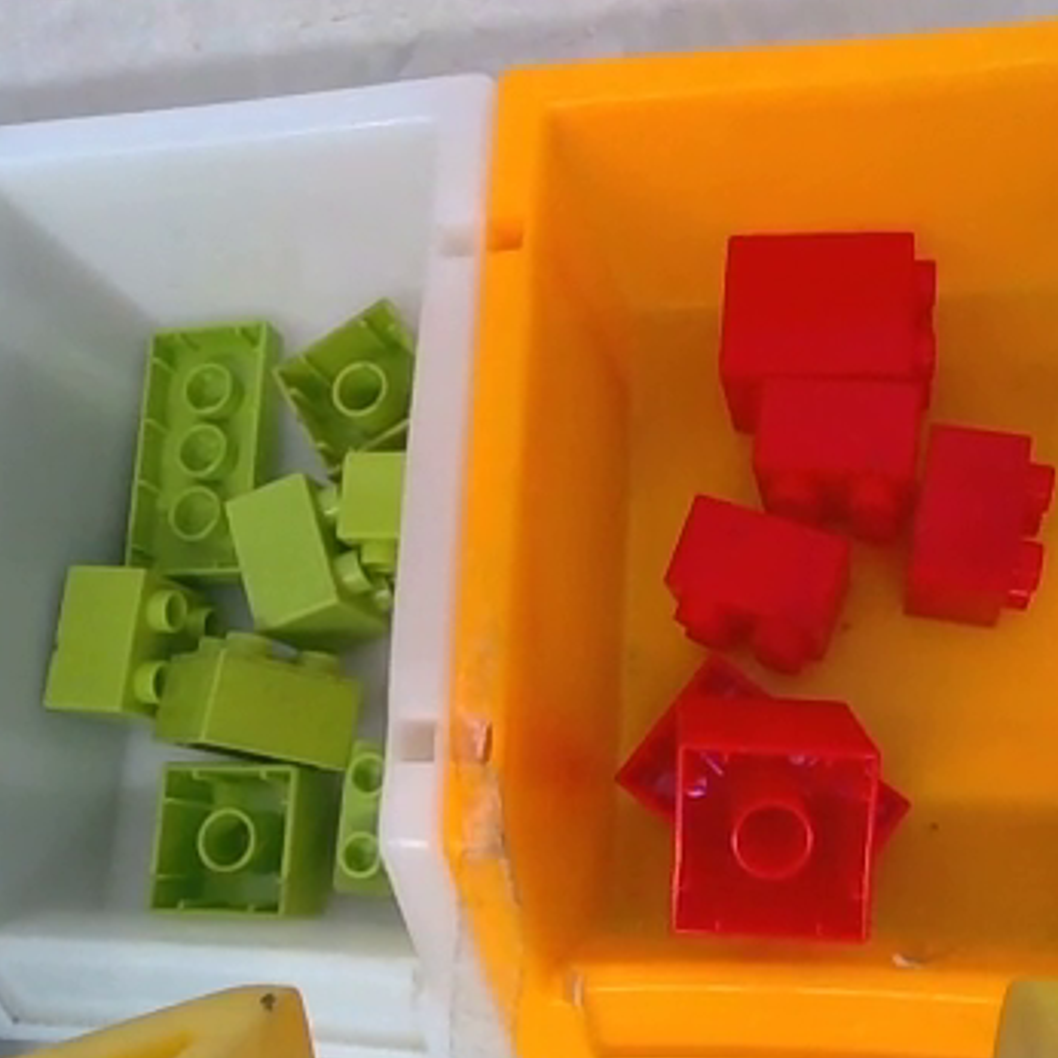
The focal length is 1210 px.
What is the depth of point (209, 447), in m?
0.29
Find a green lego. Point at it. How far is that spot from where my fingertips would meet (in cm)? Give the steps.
Where the fingertips would meet: at (650, 1047), depth: about 9.3 cm
Green lego: at (206, 405), depth: about 29.4 cm
Forward = object depth - fingertip depth = 29.4 - 9.3 = 20.1 cm
Right of the fingertips: about -10.6 cm
Down from the fingertips: about -8.2 cm
Distance = sqrt(forward^2 + right^2 + down^2) = sqrt(20.1^2 + (-10.6)^2 + (-8.2)^2) = 24.2 cm
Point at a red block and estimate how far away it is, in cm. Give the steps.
Position in the image: (833, 307)
Opposite edges: (723, 331), (934, 331)
Apparent span = 934 - 723 = 211 px
Actual span: about 4.2 cm
Distance from the camera = focal length * actual span / apparent span = 1210 * 4.2 / 211 = 24.1 cm
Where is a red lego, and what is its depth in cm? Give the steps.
Position in the image: (756, 576)
Opposite edges: (674, 559), (837, 613)
Apparent span = sqrt((837 - 674)^2 + (613 - 559)^2) = 172 px
Actual span: about 3.3 cm
Distance from the camera = focal length * actual span / apparent span = 1210 * 3.3 / 172 = 23.2 cm
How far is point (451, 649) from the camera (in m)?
0.19
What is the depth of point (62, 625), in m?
0.26
